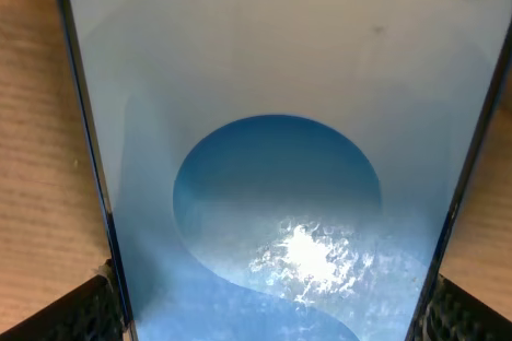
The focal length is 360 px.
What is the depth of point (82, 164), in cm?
8.2
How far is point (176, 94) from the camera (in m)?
0.064
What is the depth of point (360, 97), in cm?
6.2
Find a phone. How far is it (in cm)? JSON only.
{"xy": [289, 89], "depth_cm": 6.2}
